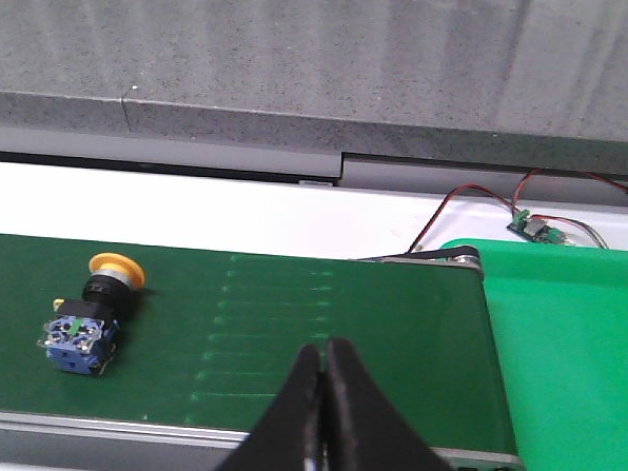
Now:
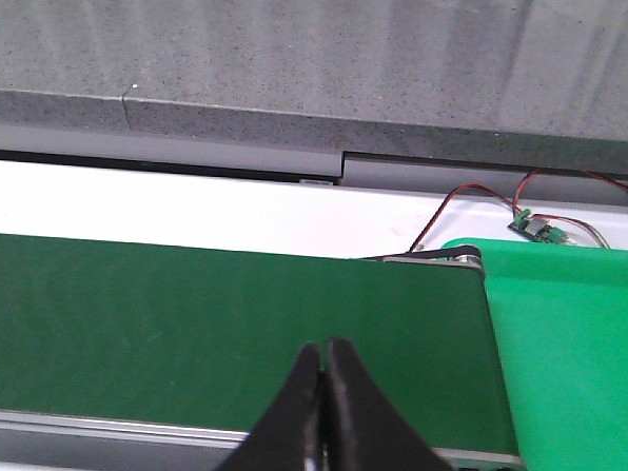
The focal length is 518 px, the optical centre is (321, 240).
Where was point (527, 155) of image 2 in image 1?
[525, 156]
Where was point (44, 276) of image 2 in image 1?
[44, 277]
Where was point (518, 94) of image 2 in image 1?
[517, 95]
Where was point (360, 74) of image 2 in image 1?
[359, 75]
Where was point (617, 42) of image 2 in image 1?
[616, 43]
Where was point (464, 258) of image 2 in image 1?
[462, 258]
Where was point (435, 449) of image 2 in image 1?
[435, 448]
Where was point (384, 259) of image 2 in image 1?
[382, 260]
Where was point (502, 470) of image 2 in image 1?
[500, 469]
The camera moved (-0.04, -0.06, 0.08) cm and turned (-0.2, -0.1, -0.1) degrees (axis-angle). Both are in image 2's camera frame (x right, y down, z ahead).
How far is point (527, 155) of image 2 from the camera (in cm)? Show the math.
Same point in image 1: (525, 156)
Lens distortion: small
Without the rotation = (525, 156) rotated by (0.2, 0.1, 0.1) degrees = (526, 154)
Disparity in x = 526 - 527 = -1 px, too small to triangulate
Depth ≈ 52.7 cm
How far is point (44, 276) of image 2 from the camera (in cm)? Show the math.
Same point in image 1: (44, 277)
Lens distortion: small
Without the rotation = (44, 277) rotated by (0.2, 0.1, 0.1) degrees = (45, 275)
Disparity in x = 45 - 44 = 1 px, too small to triangulate
Depth ≈ 38.0 cm
